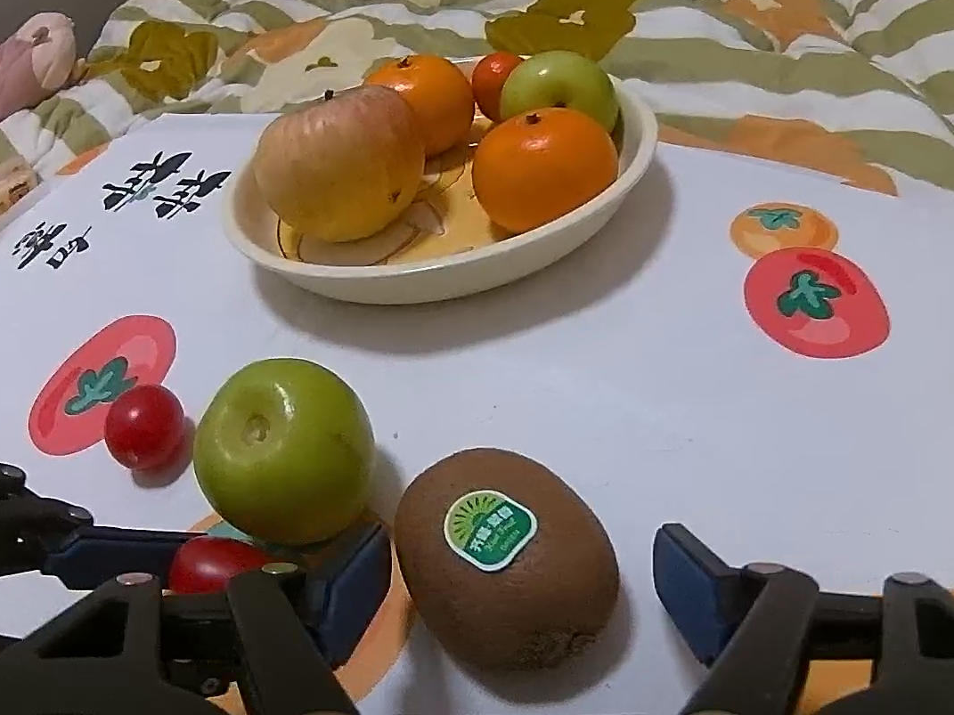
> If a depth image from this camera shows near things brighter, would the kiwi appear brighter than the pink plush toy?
Yes
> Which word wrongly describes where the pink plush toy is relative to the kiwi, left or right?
Right
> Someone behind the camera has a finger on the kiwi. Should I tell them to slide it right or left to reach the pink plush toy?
Left
